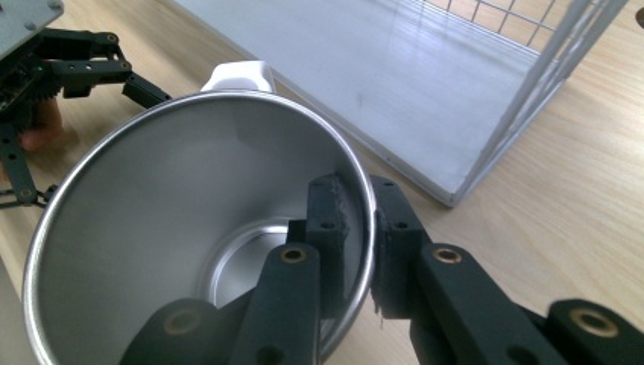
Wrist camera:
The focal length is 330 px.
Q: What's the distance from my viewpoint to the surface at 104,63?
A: 23.6 cm
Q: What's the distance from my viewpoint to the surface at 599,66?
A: 26.8 cm
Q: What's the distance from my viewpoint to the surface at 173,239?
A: 14.9 cm
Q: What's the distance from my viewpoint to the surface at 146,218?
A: 13.3 cm
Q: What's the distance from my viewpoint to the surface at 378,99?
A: 25.0 cm
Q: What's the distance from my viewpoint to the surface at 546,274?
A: 19.3 cm
